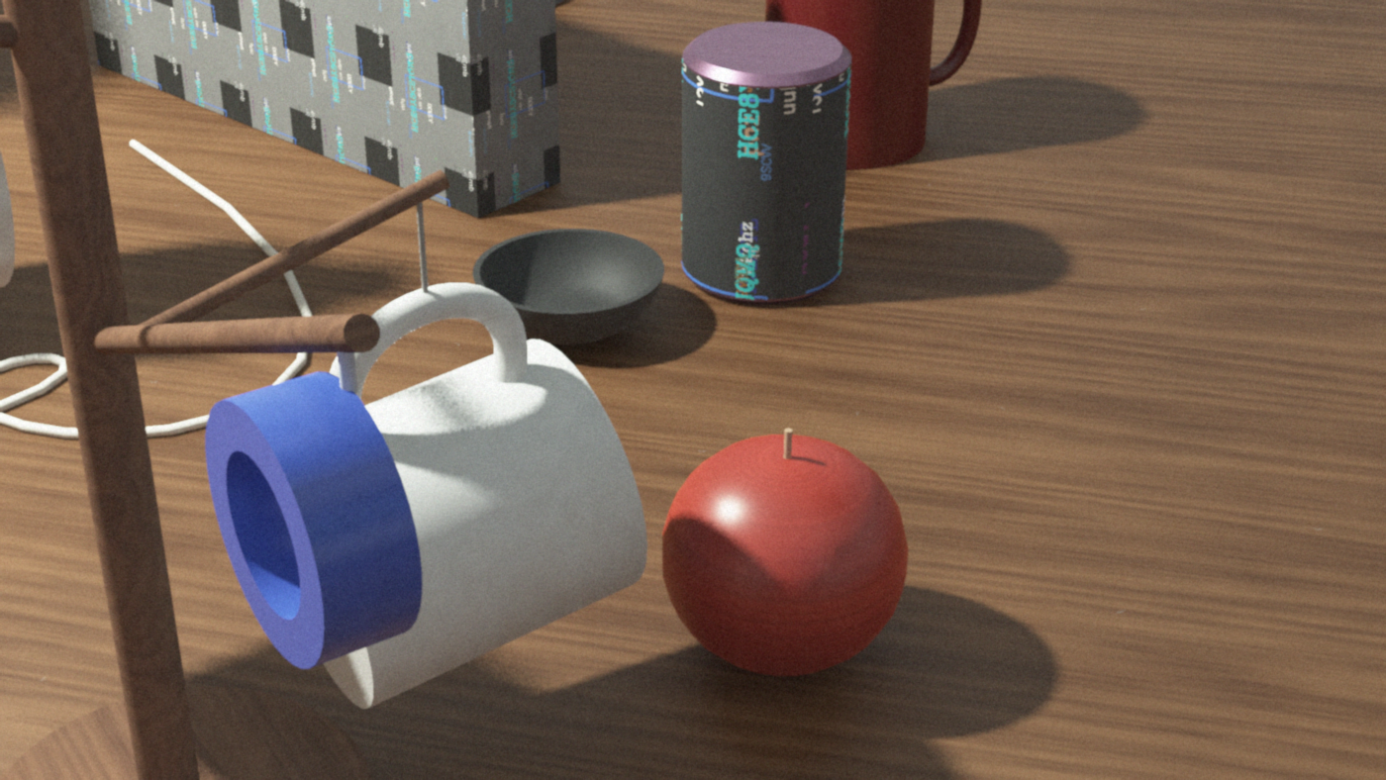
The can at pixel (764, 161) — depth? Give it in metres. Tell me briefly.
About 0.852m.
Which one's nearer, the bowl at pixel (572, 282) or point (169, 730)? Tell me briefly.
Point (169, 730), by the look of it.
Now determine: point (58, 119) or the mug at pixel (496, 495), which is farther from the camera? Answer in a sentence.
It would be the mug at pixel (496, 495).
